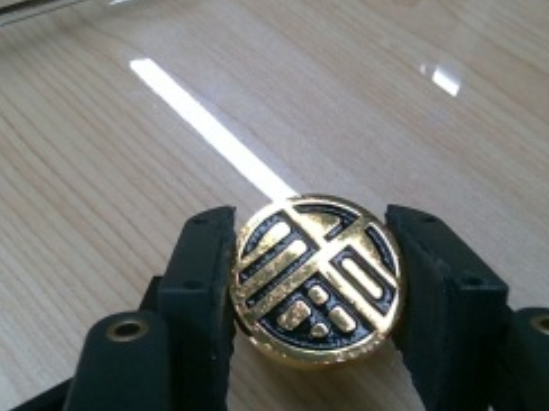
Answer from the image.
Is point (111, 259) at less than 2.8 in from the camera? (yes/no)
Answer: no
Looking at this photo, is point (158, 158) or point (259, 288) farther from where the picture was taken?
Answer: point (158, 158)
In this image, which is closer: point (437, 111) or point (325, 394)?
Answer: point (325, 394)
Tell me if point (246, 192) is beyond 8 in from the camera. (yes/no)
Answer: no
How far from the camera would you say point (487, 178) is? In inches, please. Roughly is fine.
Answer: 5 in
